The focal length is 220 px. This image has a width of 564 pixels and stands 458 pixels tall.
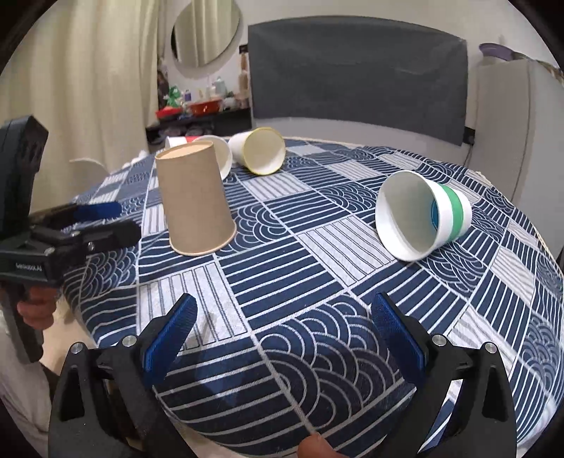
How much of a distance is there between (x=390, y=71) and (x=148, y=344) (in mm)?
1157

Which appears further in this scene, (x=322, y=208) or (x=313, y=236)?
(x=322, y=208)

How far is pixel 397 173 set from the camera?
0.16 meters

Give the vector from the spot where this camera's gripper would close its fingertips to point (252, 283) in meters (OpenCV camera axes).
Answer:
(-0.022, -0.002, 0.026)

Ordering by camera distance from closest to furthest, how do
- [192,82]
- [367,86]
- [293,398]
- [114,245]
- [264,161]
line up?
[293,398], [114,245], [264,161], [367,86], [192,82]

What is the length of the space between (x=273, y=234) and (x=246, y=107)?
1.16 m

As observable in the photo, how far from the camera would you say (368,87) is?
787mm

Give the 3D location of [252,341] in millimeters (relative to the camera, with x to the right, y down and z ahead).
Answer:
(-17, 63, 117)

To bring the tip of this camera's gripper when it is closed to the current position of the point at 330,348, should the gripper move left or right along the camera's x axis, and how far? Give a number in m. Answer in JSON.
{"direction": "right", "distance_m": 0.027}

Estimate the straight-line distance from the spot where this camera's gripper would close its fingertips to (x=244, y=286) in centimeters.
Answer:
3.6

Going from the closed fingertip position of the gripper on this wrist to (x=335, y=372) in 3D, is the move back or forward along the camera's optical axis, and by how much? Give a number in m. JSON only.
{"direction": "back", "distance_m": 0.032}

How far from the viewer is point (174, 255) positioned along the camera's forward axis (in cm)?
18.1

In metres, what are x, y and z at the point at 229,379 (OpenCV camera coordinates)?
(-0.028, 0.077, 0.096)

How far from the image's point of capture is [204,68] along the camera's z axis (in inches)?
39.49

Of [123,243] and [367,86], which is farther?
[367,86]

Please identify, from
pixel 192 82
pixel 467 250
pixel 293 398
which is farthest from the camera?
pixel 192 82

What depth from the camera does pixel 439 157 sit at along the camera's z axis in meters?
0.83

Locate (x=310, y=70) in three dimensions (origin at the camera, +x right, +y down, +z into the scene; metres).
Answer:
(0.144, -0.818, 0.841)

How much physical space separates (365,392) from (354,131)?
1.10 metres

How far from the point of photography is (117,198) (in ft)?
1.00

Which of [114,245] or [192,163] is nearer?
[114,245]

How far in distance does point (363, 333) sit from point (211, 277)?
0.12 meters

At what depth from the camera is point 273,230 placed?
0.678 ft

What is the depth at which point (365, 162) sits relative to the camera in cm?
38.3

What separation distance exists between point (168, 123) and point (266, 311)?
4.274 ft

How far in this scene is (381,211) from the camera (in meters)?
0.19

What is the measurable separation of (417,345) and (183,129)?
134.4 centimetres
